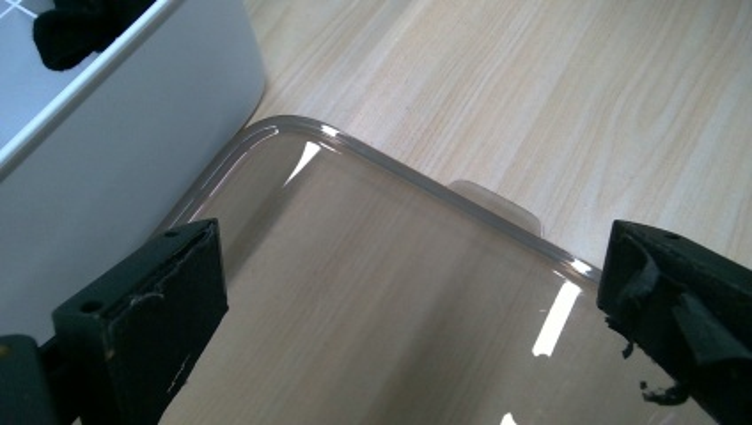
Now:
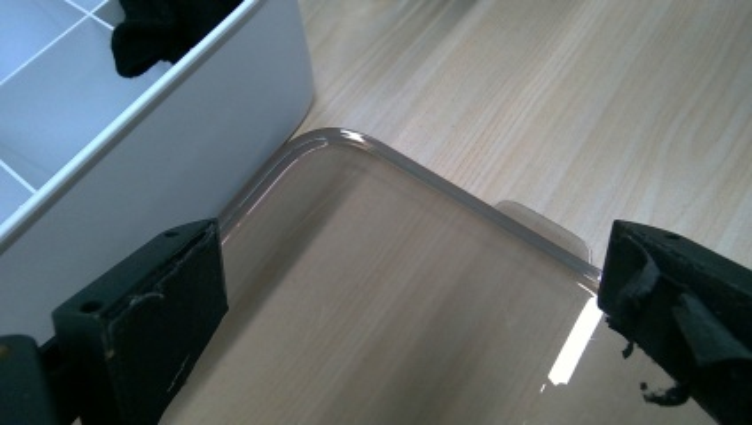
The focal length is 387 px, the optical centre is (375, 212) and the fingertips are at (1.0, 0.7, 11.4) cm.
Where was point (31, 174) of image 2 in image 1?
out of view
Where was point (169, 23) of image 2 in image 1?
[97, 12]
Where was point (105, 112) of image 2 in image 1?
[27, 109]
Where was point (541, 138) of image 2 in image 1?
[494, 116]
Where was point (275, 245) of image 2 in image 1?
[233, 234]
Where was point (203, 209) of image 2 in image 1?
[154, 201]
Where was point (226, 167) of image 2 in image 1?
[175, 158]
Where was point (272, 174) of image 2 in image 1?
[227, 163]
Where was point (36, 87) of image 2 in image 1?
out of view
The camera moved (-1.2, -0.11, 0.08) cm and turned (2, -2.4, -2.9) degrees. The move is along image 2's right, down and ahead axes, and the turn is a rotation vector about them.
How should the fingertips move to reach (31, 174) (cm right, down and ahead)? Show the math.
Same point in image 1: out of view, so can't triangulate
Estimated depth ≈ 16.3 cm
Right of the camera ≈ -14.7 cm
Down from the camera ≈ -1.6 cm
From the fingertips = (right, down, depth) - fingertips = (-14.7, -1.6, 16.3) - (1.0, 0.7, 11.4) = (-15.7, -2.3, 4.9) cm
Between the fingers? no
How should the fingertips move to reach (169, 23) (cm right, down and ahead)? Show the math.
Same point in image 1: (97, 12)
Lens distortion: small
Without the rotation = (97, 12) rotated by (-2, 2.4, 2.9) degrees = (135, 21)
Shift in x = 135 - 169 = -34 px
Pixels from centre = 135 - 375 = -240 px
Depth = (focal length · move right - pixels from centre · move ahead) / shift = (387 · (-1.2) - (-240) · 0.08) / (-34) = (-464.4 - (-19.2)) / (-34) = -445.2 / (-34) = 13.1 cm
Right of the camera ≈ -7.1 cm
Down from the camera ≈ -6.5 cm
From the fingertips = (right, down, depth) - fingertips = (-7.1, -6.5, 13.1) - (1.0, 0.7, 11.4) = (-8.1, -7.2, 1.7) cm
Between the fingers? no
